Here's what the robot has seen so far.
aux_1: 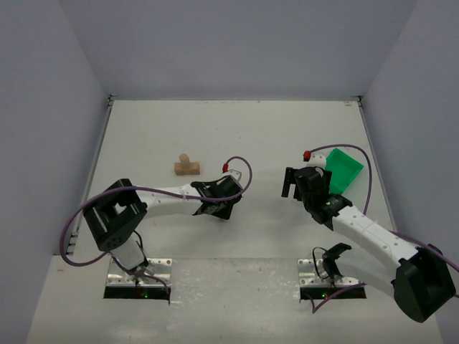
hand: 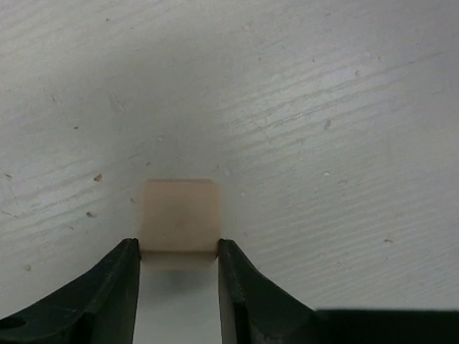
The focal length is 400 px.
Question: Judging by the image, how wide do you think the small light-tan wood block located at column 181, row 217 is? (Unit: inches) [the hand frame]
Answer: roughly 1.2 inches

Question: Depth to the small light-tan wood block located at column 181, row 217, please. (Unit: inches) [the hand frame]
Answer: roughly 5.8 inches

